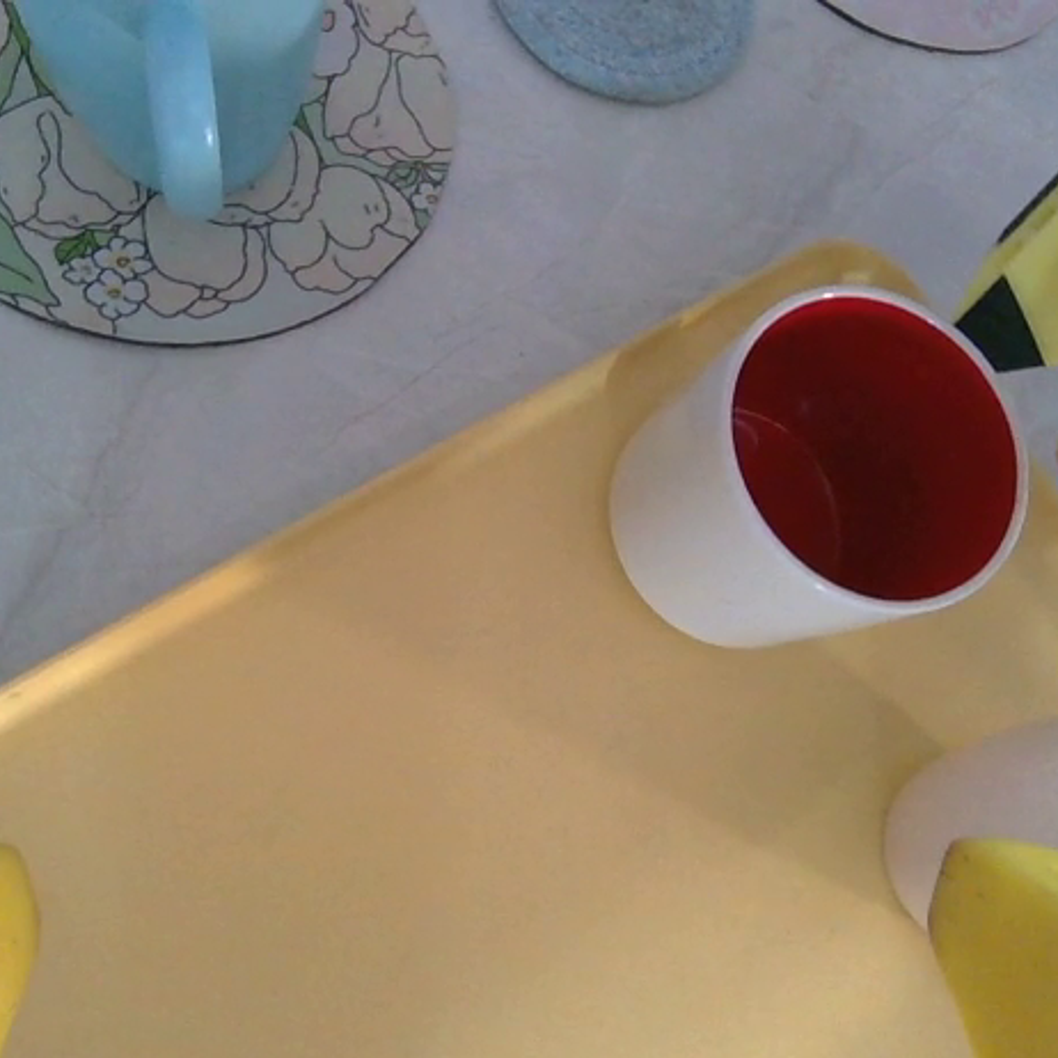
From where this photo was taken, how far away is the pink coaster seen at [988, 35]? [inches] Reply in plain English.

The pink coaster seen at [988, 35] appears at a camera distance of 14.9 in.

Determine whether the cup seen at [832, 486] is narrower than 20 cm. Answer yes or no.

Yes

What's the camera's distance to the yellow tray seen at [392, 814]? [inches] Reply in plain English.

The estimated depth of the yellow tray seen at [392, 814] from the camera is 9.8 in.

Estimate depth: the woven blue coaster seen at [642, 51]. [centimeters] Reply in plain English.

Along the camera's viewing axis, the woven blue coaster seen at [642, 51] is 33.0 cm out.

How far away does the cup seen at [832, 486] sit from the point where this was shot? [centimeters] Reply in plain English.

The cup seen at [832, 486] lies at roughly 29.2 cm from the camera.

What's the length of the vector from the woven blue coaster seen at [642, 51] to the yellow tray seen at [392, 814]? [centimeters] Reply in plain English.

Measured point to point, the woven blue coaster seen at [642, 51] and the yellow tray seen at [392, 814] are 28.3 cm apart.

